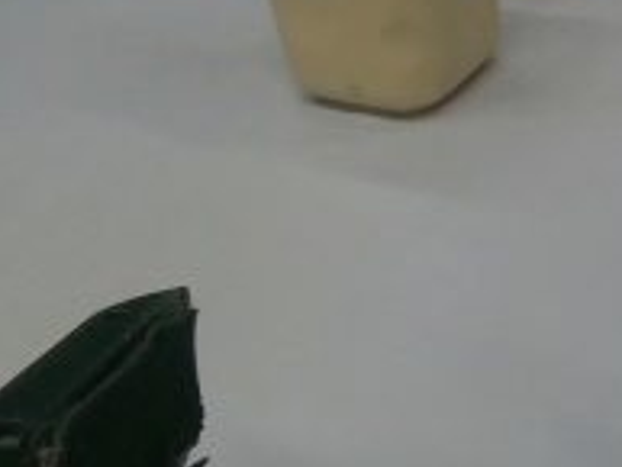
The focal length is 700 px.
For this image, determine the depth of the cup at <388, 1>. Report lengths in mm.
278 mm
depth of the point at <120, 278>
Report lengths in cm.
26.0 cm
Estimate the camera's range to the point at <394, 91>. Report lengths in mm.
302 mm
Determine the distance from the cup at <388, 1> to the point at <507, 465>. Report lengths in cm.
18.7 cm
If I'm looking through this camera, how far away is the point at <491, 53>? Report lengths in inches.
12.9 in
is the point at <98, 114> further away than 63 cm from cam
no
